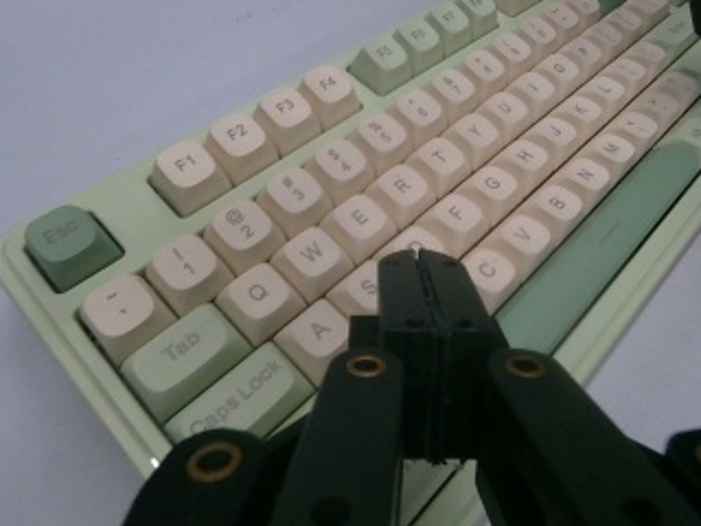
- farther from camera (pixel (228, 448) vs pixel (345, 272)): Pixel (345, 272)
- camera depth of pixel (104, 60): 9.0 inches
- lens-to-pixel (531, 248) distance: 5.5 inches
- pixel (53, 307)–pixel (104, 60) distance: 6.0 inches
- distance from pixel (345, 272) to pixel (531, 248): 2.2 inches
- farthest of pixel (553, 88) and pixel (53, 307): Pixel (553, 88)
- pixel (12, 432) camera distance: 5.3 inches
